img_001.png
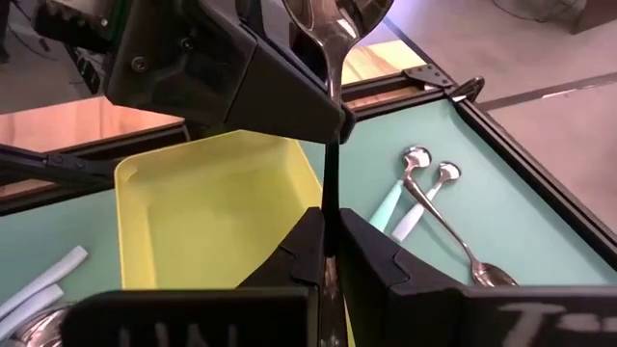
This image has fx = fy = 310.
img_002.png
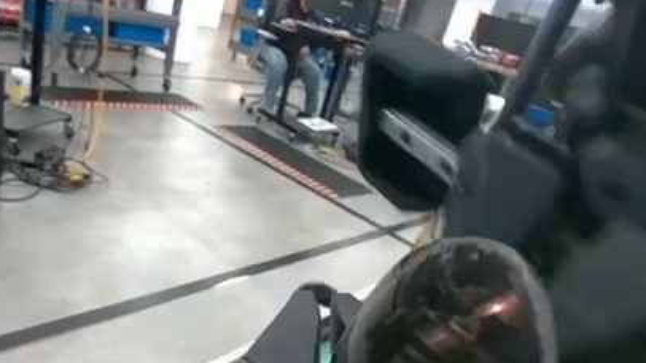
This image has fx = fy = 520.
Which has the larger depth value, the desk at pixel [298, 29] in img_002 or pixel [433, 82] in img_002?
the desk at pixel [298, 29] in img_002
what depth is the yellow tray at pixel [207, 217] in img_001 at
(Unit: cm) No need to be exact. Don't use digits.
thirty-five centimetres
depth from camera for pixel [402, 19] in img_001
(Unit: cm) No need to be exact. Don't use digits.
two hundred fifty-two centimetres
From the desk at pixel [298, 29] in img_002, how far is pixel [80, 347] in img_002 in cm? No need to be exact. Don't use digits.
three hundred seventy-eight centimetres
